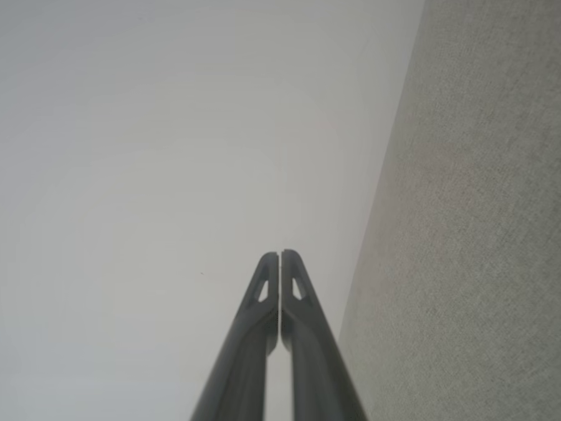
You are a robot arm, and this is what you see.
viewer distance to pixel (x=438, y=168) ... 27.6 cm
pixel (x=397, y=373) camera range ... 35.3 cm
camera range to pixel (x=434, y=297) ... 27.3 cm
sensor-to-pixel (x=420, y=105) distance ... 32.1 cm
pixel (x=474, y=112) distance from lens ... 22.4 cm
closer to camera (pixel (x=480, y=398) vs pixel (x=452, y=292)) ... pixel (x=480, y=398)
